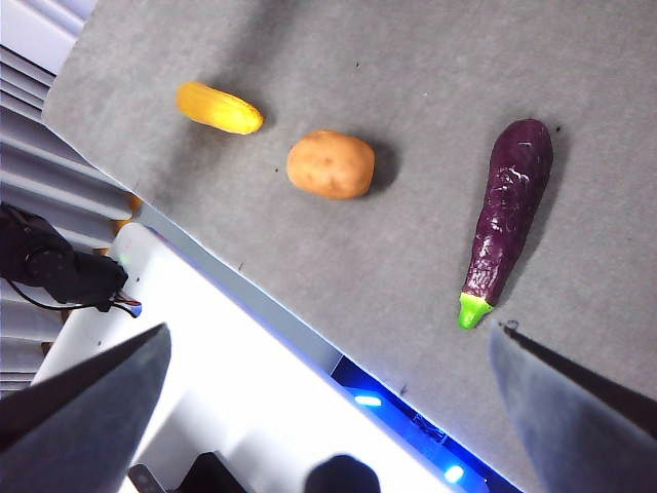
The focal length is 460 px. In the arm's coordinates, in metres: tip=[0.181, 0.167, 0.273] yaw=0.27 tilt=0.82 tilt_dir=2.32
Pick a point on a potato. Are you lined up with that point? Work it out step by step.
Potato: pixel (330, 163)
Going straight down, the gripper lands at: (483, 381)
Error right in the image ≈ -0.105 m
Error up in the image ≈ 0.184 m
Image right, in the arm's axes = (cos(yaw), sin(yaw)) = (cos(0.27), sin(0.27)) = (0.964, 0.267)
Image up, in the arm's axes = (-sin(yaw), cos(yaw)) = (-0.267, 0.964)
Move = error right × image right + error up × image up = -0.105 × (0.964, 0.267) + 0.184 × (-0.267, 0.964) = (-0.150, 0.149) m
Target = tip + move = (0.181, 0.167) + (-0.150, 0.149) = (0.031, 0.316) m
Distance to move = √((-0.150)² + 0.149²) = 0.211 m
Lined up (within 0.02 m)? 0.211 ≥ 0.02, so no
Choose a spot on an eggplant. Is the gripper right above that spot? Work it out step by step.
Eggplant: pixel (520, 156)
Going straight down, the gripper lands at: (483, 381)
Error right in the image ≈ 0.049 m
Error up in the image ≈ 0.159 m
Image right, in the arm's axes = (cos(yaw), sin(yaw)) = (cos(0.27), sin(0.27)) = (0.964, 0.267)
Image up, in the arm's axes = (-sin(yaw), cos(yaw)) = (-0.267, 0.964)
Move = error right × image right + error up × image up = 0.049 × (0.964, 0.267) + 0.159 × (-0.267, 0.964) = (0.005, 0.166) m
Target = tip + move = (0.181, 0.167) + (0.005, 0.166) = (0.186, 0.333) m
Distance to move = √(0.005² + 0.166²) = 0.166 m
Lined up (within 0.02 m)? 0.166 ≥ 0.02, so no
